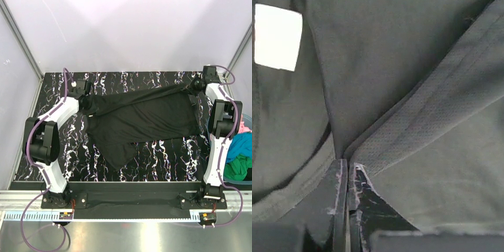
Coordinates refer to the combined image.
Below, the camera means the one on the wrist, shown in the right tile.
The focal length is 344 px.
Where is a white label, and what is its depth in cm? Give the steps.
Position in the image: (279, 36)
Opposite edges: (271, 67), (280, 8)
Apparent span = sqrt((280 - 271)^2 + (67 - 8)^2) = 60 px
Actual span ≈ 3.3 cm
Distance = focal length * actual span / apparent span = 344 * 3.3 / 60 = 18.9 cm
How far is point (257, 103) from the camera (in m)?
0.200
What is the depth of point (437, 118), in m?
0.208
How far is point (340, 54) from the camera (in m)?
0.196
